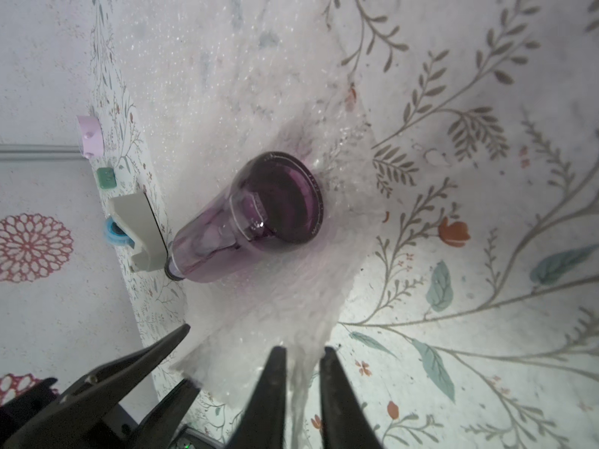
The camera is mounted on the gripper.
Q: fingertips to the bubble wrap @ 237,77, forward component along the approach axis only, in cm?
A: 15.8
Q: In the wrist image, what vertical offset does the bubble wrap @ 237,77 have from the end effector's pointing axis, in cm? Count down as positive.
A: -9.3
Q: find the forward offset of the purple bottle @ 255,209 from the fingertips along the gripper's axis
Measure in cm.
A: 5.4
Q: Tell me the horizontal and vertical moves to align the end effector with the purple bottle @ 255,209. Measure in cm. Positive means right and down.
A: [-2.6, -3.5]
